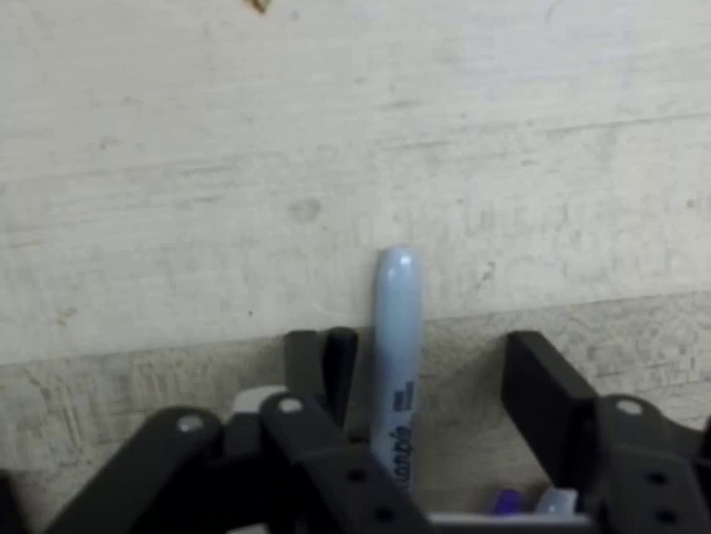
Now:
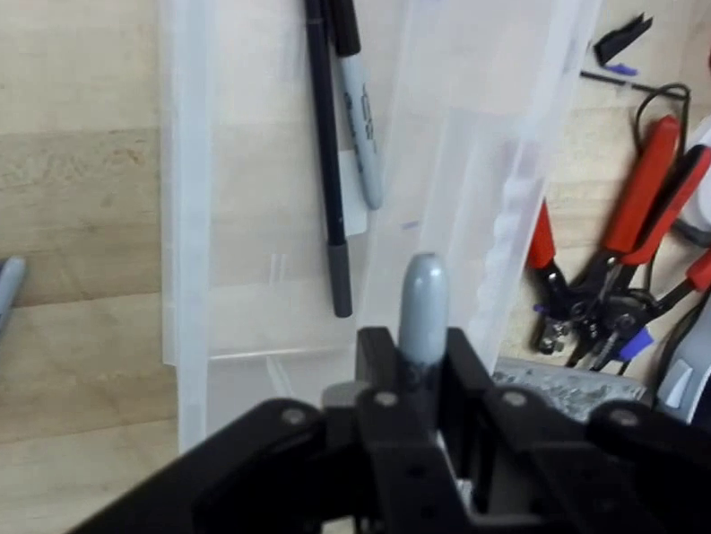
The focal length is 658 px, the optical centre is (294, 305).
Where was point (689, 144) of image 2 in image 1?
out of view
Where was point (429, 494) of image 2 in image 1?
on the gripper
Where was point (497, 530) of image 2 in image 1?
on the gripper
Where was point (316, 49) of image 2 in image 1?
out of view
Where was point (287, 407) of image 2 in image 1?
on the gripper
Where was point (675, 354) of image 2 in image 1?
out of view
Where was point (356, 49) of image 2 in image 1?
out of view
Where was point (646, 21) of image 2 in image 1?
out of view
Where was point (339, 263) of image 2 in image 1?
out of view
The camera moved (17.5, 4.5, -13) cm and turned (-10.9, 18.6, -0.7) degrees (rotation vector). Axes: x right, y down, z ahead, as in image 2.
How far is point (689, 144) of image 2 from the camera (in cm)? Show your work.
In image 1: out of view, so can't triangulate
Estimated depth ≈ 42.1 cm
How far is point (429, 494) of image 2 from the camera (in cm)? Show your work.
In image 1: it moves with the camera, so can't triangulate
Estimated depth ≈ 9.2 cm
